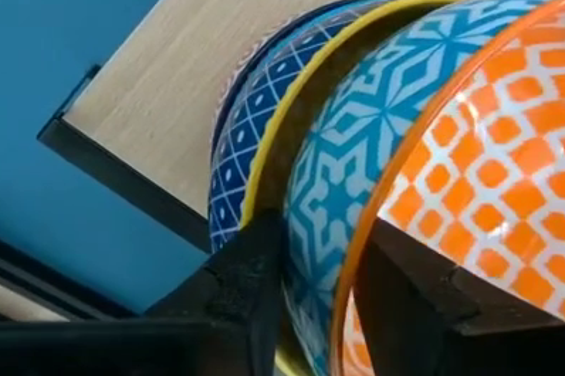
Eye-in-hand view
- The patterned bowls at (453, 161) closer than 5in to the fingertips? (Y/N)
- Y
